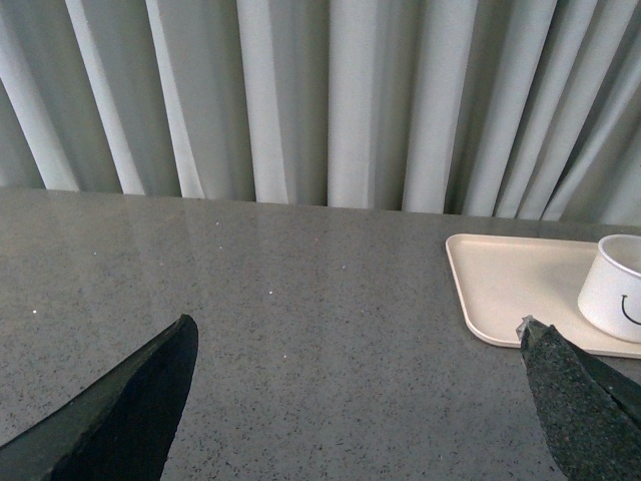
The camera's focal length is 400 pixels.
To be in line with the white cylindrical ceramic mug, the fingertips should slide 0.29 m to the right.
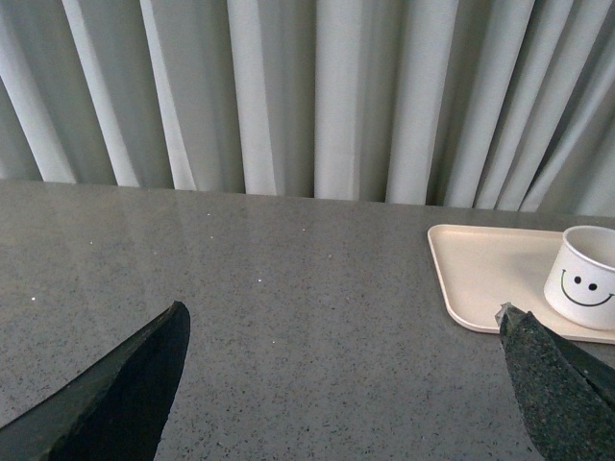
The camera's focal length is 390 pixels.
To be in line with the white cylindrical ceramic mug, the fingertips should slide 0.29 m to the right.
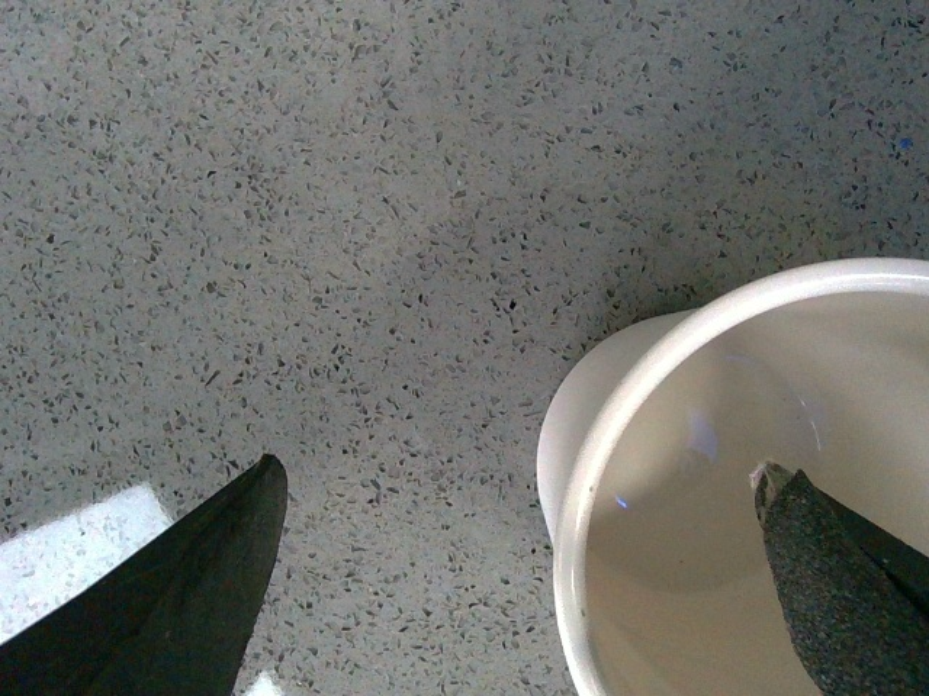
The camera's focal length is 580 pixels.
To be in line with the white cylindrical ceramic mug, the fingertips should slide 0.08 m to the right.
